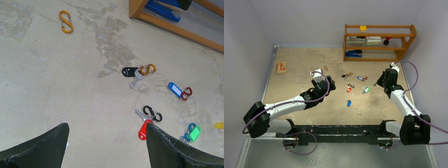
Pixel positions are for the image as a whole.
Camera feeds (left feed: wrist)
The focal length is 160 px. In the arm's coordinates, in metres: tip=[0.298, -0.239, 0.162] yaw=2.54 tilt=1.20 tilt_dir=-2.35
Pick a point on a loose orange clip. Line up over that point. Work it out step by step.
Loose orange clip: pixel (66, 21)
Where the gripper would land: (74, 139)
Offset right in the picture ~ -0.038 m
Offset up in the picture ~ 0.230 m
Picture right, in the arm's axes = (cos(yaw), sin(yaw)) = (cos(2.54), sin(2.54)) = (-0.824, 0.566)
Picture up, in the arm's axes = (-sin(yaw), cos(yaw)) = (-0.566, -0.824)
Move = offset right * picture right + offset up * picture up = -0.038 * (-0.824, 0.566) + 0.230 * (-0.566, -0.824) = (-0.099, -0.211) m
Target = tip + move = (0.298, -0.239) + (-0.099, -0.211) = (0.199, -0.450) m
Length of the move = sqrt((-0.099)**2 + (-0.211)**2) = 0.233 m
Lined up already (within 0.02 m)? 0.233 >= 0.02, so no
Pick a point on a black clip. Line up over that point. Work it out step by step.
Black clip: pixel (152, 113)
Where the gripper would land: (74, 139)
Offset right in the picture ~ 0.164 m
Offset up in the picture ~ 0.060 m
Picture right, in the arm's axes = (cos(yaw), sin(yaw)) = (cos(2.54), sin(2.54)) = (-0.824, 0.566)
Picture up, in the arm's axes = (-sin(yaw), cos(yaw)) = (-0.566, -0.824)
Move = offset right * picture right + offset up * picture up = 0.164 * (-0.824, 0.566) + 0.060 * (-0.566, -0.824) = (-0.169, 0.043) m
Target = tip + move = (0.298, -0.239) + (-0.169, 0.043) = (0.129, -0.196) m
Length of the move = sqrt((-0.169)**2 + 0.043**2) = 0.174 m
Lined up already (within 0.02 m)? 0.174 >= 0.02, so no
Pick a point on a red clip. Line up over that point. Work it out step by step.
Red clip: pixel (186, 93)
Where the gripper would land: (74, 139)
Offset right in the picture ~ 0.275 m
Offset up in the picture ~ 0.124 m
Picture right, in the arm's axes = (cos(yaw), sin(yaw)) = (cos(2.54), sin(2.54)) = (-0.824, 0.566)
Picture up, in the arm's axes = (-sin(yaw), cos(yaw)) = (-0.566, -0.824)
Move = offset right * picture right + offset up * picture up = 0.275 * (-0.824, 0.566) + 0.124 * (-0.566, -0.824) = (-0.297, 0.053) m
Target = tip + move = (0.298, -0.239) + (-0.297, 0.053) = (0.001, -0.186) m
Length of the move = sqrt((-0.297)**2 + 0.053**2) = 0.302 m
Lined up already (within 0.02 m)? 0.302 >= 0.02, so no
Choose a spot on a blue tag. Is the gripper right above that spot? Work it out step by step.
Blue tag: pixel (174, 88)
Where the gripper would land: (74, 139)
Offset right in the picture ~ 0.238 m
Offset up in the picture ~ 0.133 m
Picture right, in the arm's axes = (cos(yaw), sin(yaw)) = (cos(2.54), sin(2.54)) = (-0.824, 0.566)
Picture up, in the arm's axes = (-sin(yaw), cos(yaw)) = (-0.566, -0.824)
Move = offset right * picture right + offset up * picture up = 0.238 * (-0.824, 0.566) + 0.133 * (-0.566, -0.824) = (-0.271, 0.025) m
Target = tip + move = (0.298, -0.239) + (-0.271, 0.025) = (0.027, -0.214) m
Length of the move = sqrt((-0.271)**2 + 0.025**2) = 0.272 m
Lined up (within 0.02 m)? 0.272 >= 0.02, so no
